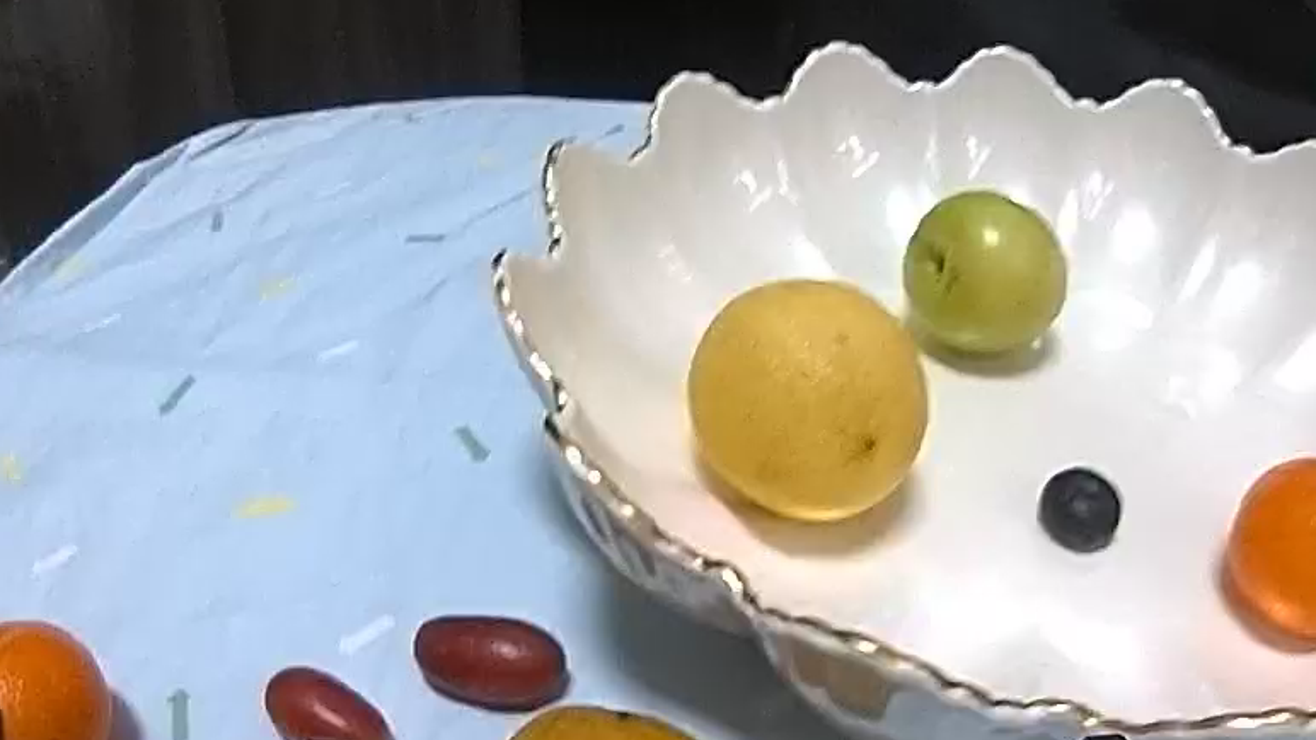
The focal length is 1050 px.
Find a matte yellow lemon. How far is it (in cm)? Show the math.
Pixel: (803, 387)
Endpoints: (687, 400), (926, 400)
Size in pixels = 926 - 687 = 239 px
Real size ≈ 5.4 cm
Depth = focal length * real size / size in pixels = 1050 * 5.4 / 239 = 23.7 cm
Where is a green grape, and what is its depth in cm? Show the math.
Pixel: (984, 265)
Endpoints: (910, 238), (1058, 312)
Size in pixels = sqrt((1058 - 910)^2 + (312 - 238)^2) = 165 px
Real size ≈ 4.7 cm
Depth = focal length * real size / size in pixels = 1050 * 4.7 / 165 = 29.9 cm
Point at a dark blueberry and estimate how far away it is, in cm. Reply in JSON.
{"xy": [1079, 502], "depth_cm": 24.4}
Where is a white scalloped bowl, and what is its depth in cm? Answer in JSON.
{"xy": [1250, 317], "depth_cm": 30.8}
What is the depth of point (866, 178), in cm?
33.7
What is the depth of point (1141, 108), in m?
0.33
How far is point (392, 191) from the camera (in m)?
0.40
